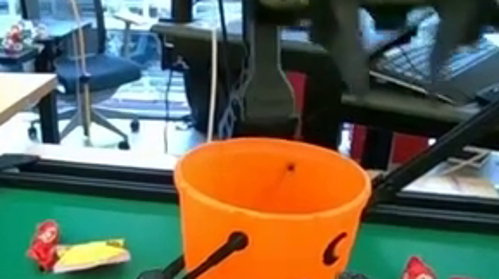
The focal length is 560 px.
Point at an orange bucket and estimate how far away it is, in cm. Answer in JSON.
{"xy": [277, 190], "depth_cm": 59.8}
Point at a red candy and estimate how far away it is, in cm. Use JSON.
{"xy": [420, 276], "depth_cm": 56.0}
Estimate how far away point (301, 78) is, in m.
1.036
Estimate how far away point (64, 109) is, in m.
2.916
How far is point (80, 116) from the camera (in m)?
2.963
